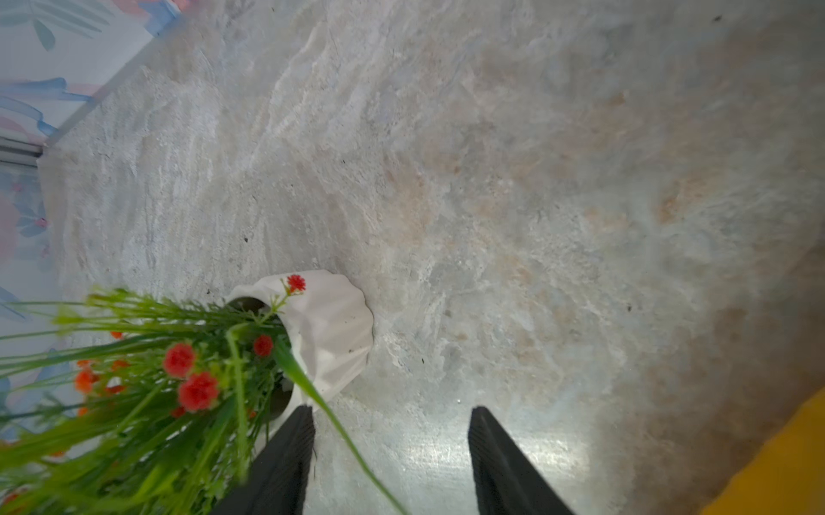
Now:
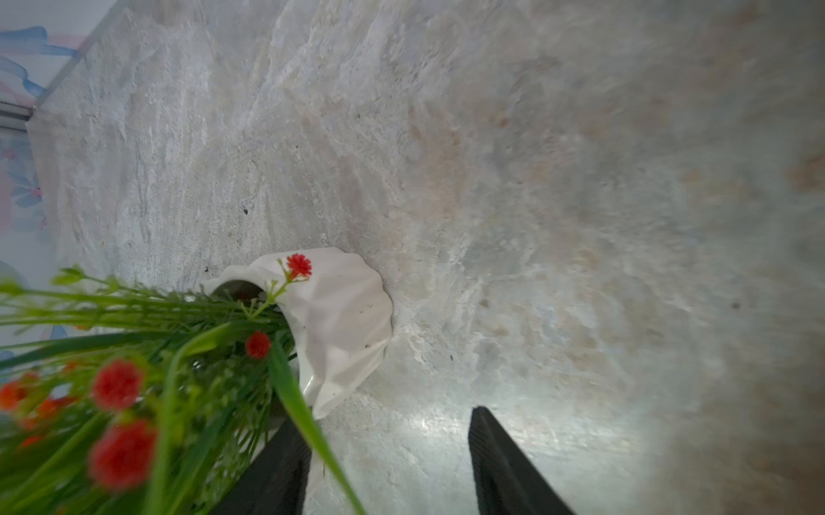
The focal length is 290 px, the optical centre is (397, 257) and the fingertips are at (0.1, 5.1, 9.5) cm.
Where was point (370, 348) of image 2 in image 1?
[354, 353]
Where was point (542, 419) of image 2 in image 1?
[497, 409]
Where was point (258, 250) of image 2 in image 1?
[256, 273]
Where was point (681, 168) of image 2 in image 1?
[583, 206]
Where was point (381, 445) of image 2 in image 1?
[366, 444]
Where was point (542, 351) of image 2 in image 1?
[494, 351]
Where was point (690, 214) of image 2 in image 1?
[592, 240]
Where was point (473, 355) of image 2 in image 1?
[440, 358]
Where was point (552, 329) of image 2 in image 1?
[500, 332]
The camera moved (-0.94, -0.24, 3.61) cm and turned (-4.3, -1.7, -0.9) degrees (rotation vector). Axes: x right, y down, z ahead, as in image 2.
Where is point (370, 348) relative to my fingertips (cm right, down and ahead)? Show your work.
In image 1: (354, 353)
Lens distortion: small
With the camera's turn undone = (354, 353) rotated by (4.3, 1.7, 0.9) degrees = (362, 328)
Shift in y = 328 - 348 = -20 px
Pixels from centre = 328 - 257 = 71 px
Depth = (focal length * move down - pixels from centre * move ahead) / shift = (290 * (-0.24) - 71 * 3.61) / (-20) = (-69.6 - 256.31) / (-20) = -325.91 / (-20) = 16.3 cm
Right of the camera: about -1.5 cm
Down from the camera: about 4.8 cm
Offset = (right, down, depth) - fingertips = (-1.5, 4.8, 16.3) - (0.1, 5.1, 9.5) = (-1.6, -0.3, 6.8) cm
Is that point where the fingertips would close? no
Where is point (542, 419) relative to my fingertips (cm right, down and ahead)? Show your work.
In image 1: (497, 409)
Lens distortion: small
With the camera's turn undone = (497, 409) rotated by (4.3, 1.7, 0.9) degrees = (501, 385)
Shift in x = 501 - 542 = -41 px
Pixels from centre = 501 - 397 = 104 px
Depth = (focal length * move right - pixels from centre * move ahead) / shift = (290 * (-0.94) - 104 * 3.61) / (-41) = (-272.6 - 375.44) / (-41) = -648.04 / (-41) = 15.8 cm
Right of the camera: about 7.9 cm
Down from the camera: about 8.3 cm
Offset = (right, down, depth) - fingertips = (7.9, 8.3, 15.8) - (0.1, 5.1, 9.5) = (7.8, 3.2, 6.3) cm
Is that point where the fingertips would close? no
